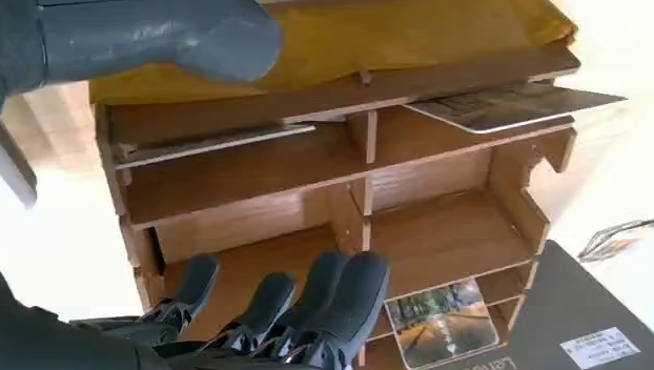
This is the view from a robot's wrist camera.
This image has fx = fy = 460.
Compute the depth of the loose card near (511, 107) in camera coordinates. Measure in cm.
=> 16.0 cm
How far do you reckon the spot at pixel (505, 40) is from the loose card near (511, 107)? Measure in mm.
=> 58 mm
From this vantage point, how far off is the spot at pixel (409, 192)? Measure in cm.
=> 25.6 cm
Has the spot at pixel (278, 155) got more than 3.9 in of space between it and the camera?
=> yes
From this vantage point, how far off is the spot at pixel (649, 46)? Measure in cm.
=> 31.1 cm
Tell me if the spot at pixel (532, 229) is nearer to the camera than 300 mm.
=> yes
